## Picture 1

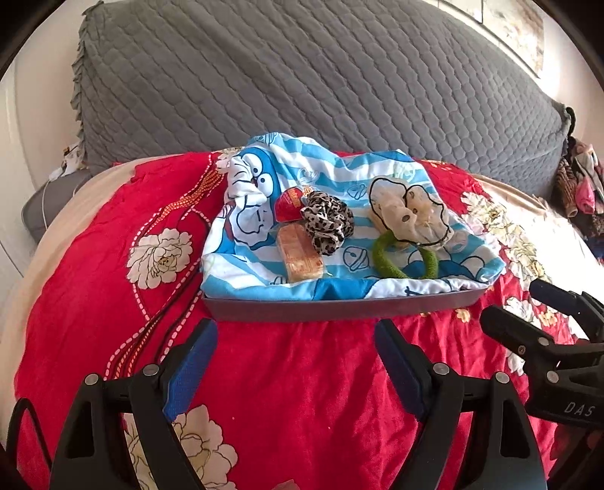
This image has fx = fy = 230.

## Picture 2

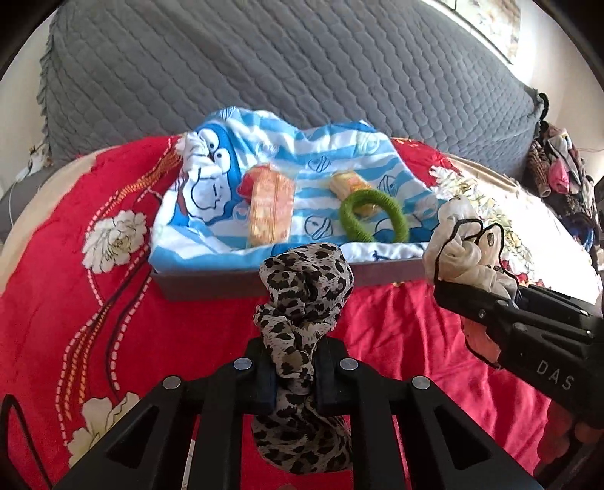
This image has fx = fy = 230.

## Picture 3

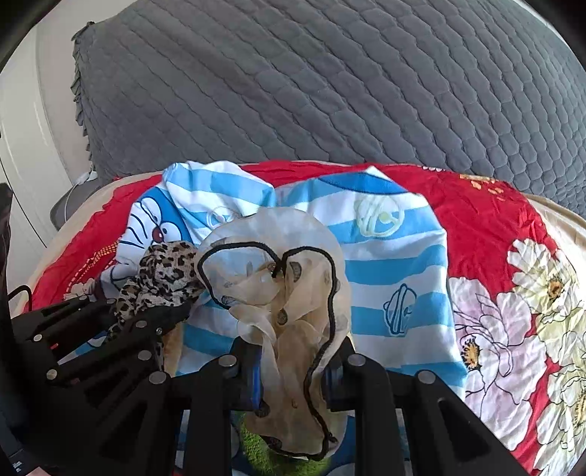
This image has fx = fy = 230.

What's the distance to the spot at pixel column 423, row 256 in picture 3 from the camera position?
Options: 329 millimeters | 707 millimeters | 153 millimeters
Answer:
153 millimeters
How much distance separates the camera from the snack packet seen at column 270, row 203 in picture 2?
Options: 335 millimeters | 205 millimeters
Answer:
205 millimeters
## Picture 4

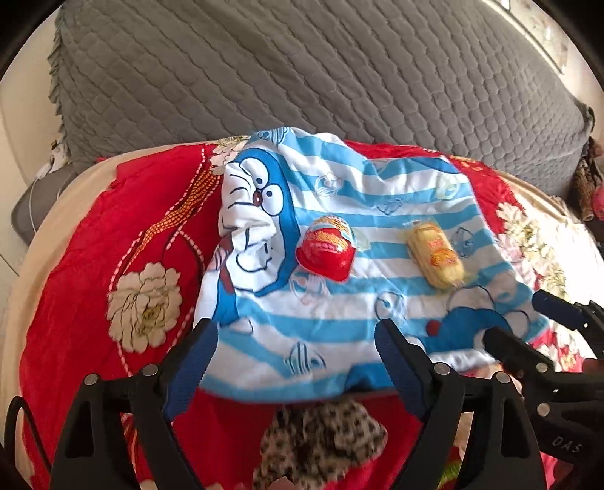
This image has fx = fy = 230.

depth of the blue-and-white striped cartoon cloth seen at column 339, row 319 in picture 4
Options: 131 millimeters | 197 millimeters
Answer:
197 millimeters
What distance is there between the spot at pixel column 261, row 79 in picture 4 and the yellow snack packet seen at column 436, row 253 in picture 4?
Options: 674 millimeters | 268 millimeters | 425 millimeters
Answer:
425 millimeters
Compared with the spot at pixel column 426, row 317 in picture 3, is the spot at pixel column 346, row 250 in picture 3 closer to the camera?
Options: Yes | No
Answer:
No
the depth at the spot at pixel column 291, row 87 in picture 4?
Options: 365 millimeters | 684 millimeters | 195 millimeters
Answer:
365 millimeters
